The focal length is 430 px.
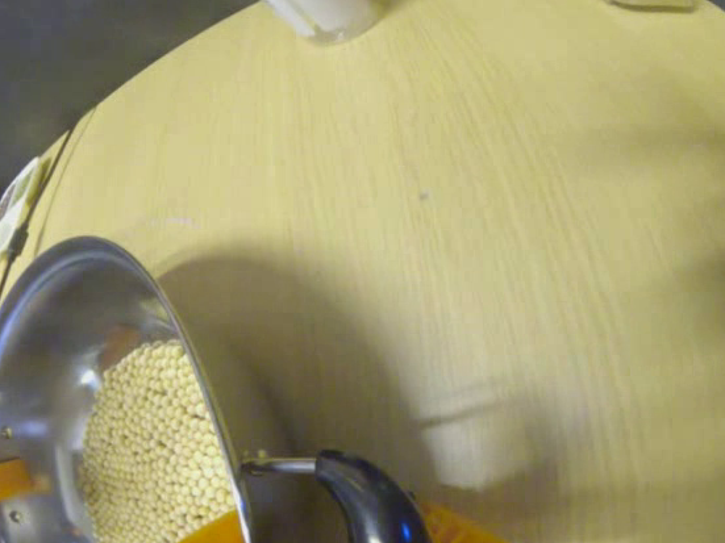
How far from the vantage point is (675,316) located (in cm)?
12.4

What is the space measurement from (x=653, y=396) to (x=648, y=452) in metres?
0.023

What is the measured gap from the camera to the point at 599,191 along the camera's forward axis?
15.2cm

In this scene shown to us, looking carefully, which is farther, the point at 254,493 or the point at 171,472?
the point at 171,472

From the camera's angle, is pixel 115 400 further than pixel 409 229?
Yes

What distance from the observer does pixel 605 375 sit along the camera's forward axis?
5.06 inches

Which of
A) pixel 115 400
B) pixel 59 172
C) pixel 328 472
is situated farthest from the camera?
pixel 59 172

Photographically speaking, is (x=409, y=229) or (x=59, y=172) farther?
(x=59, y=172)

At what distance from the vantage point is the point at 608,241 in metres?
0.144

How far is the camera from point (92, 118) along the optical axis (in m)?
0.417

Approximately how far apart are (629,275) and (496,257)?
0.177 ft

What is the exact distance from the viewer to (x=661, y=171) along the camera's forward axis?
14.3 centimetres

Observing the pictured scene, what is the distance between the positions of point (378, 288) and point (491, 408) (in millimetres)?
72

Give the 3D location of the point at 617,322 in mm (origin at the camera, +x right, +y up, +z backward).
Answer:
(94, -17, -133)

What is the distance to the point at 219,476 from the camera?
0.573 feet

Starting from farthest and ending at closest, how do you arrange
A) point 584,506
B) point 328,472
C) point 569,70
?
point 569,70 > point 584,506 > point 328,472

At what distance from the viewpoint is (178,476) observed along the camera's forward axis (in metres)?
0.184

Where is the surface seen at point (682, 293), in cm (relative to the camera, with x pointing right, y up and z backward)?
(12.0, -0.4, -12.5)

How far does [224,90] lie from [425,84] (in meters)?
0.167

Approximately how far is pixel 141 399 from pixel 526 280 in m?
0.216

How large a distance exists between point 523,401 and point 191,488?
170mm

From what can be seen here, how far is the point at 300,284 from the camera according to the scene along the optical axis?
0.635 feet

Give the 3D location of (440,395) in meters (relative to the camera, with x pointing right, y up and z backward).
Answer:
(0.030, -0.052, -0.151)
